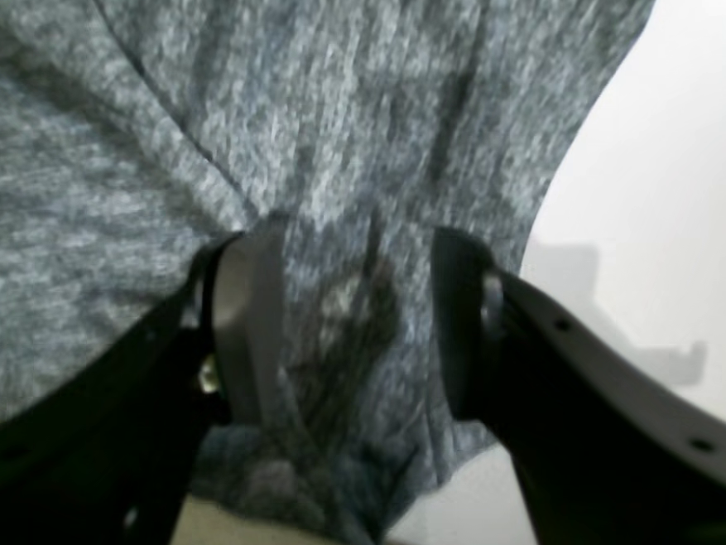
the point at [313, 172] depth - 11.7 centimeters.
distance the point at [262, 39] to the point at [654, 189] - 11.8 centimeters.
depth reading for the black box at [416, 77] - Black box not found.
point-to-point distance the T-shirt at [70, 138]–the point at [688, 94] - 16.6 centimeters.
